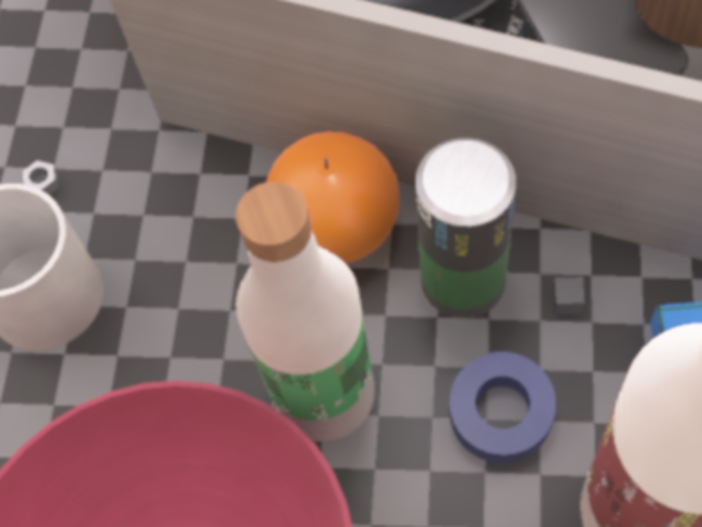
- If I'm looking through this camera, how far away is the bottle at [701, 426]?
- about 45.0 centimetres
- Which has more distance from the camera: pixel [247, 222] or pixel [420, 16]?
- pixel [420, 16]
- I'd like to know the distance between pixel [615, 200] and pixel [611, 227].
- about 3.5 centimetres
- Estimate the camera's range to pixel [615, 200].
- about 68.8 centimetres
